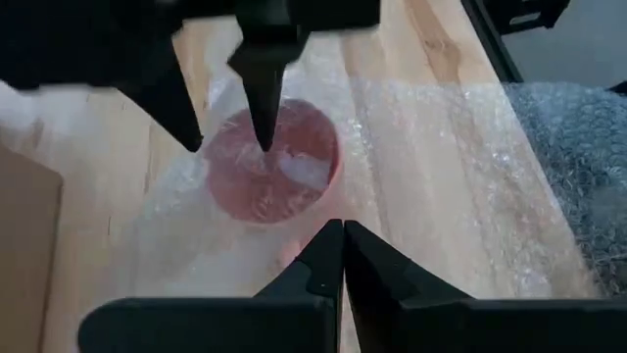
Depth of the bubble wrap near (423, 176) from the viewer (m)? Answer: 0.279 m.
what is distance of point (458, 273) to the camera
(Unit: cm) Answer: 24.4 cm.
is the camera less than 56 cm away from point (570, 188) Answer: Yes.
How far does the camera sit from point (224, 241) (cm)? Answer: 28.4 cm.
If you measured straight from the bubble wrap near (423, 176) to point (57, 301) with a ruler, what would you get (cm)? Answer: 34.9 cm.
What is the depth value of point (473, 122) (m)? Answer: 0.292 m.
